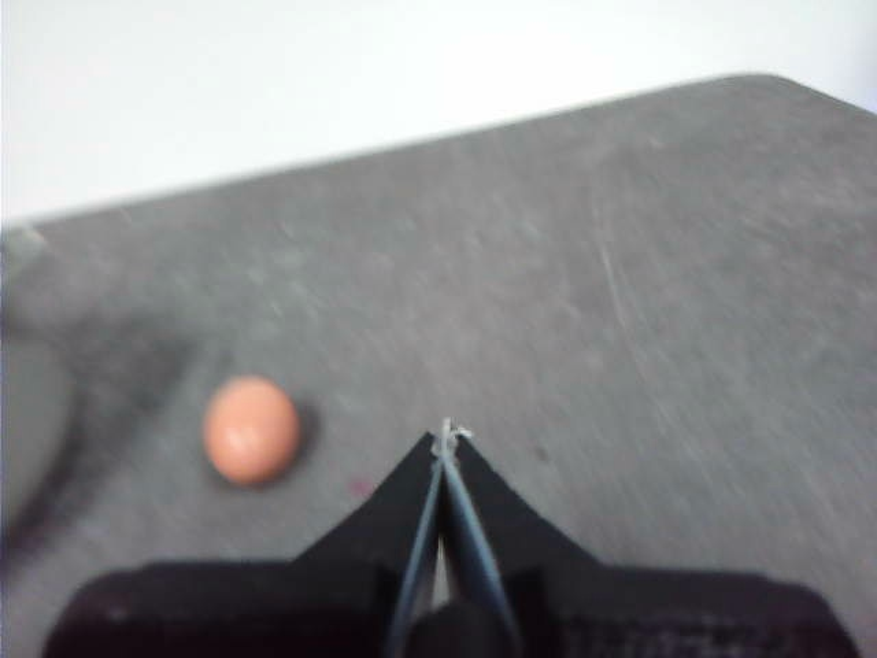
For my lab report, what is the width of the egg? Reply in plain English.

About 5.1 cm, judging by the image.

